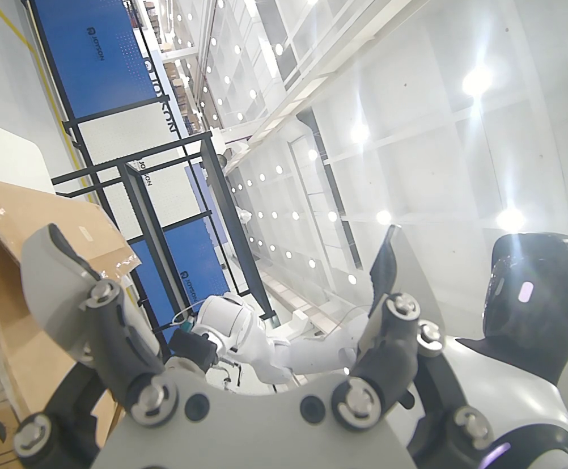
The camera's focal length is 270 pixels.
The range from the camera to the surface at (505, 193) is 167 in.
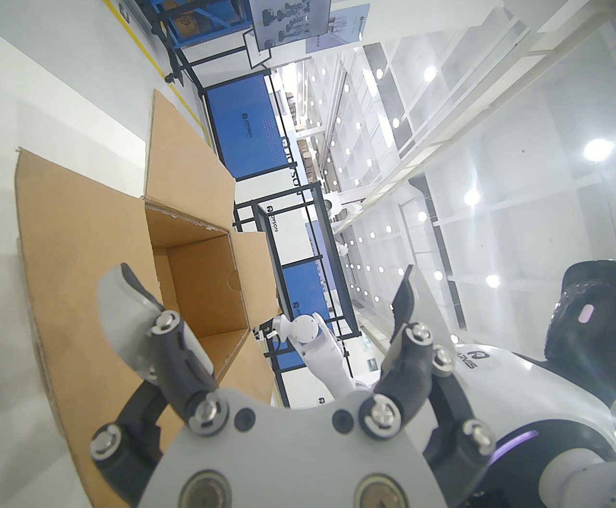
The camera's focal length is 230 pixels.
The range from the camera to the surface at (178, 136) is 11 in.
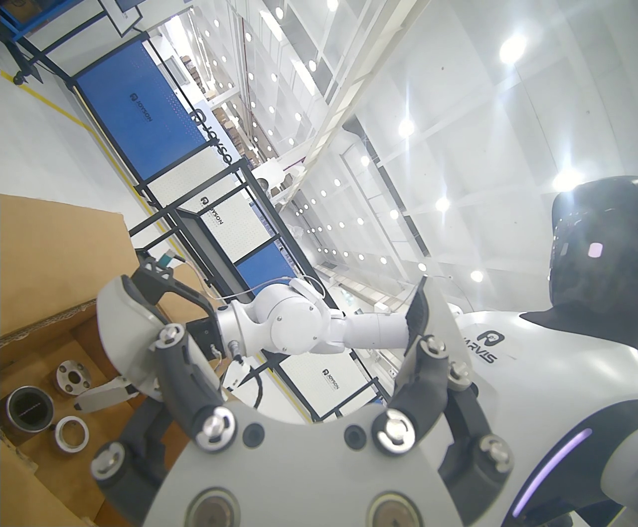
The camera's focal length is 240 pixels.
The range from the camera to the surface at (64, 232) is 10 in.
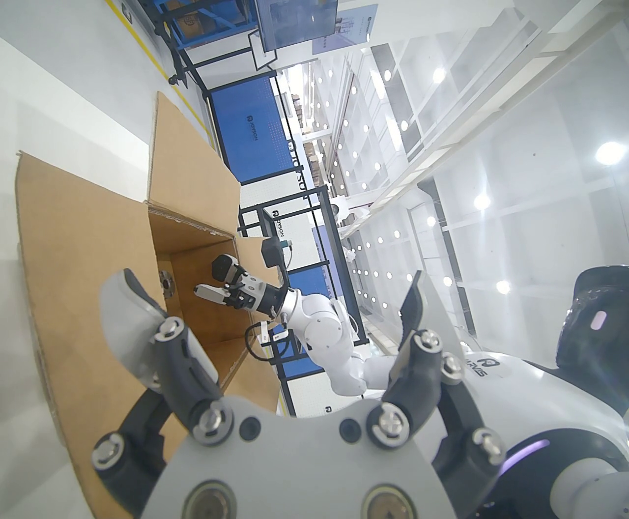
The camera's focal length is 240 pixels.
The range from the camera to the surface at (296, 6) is 79 in.
